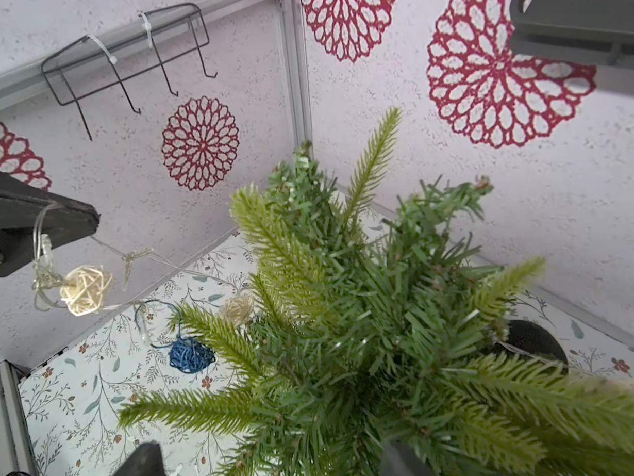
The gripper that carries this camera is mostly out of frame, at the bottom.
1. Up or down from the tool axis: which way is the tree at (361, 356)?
It's down in the gripper's frame.
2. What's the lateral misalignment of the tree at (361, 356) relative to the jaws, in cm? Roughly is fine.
4 cm to the right, approximately.
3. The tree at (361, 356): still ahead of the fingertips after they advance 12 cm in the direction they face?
No.
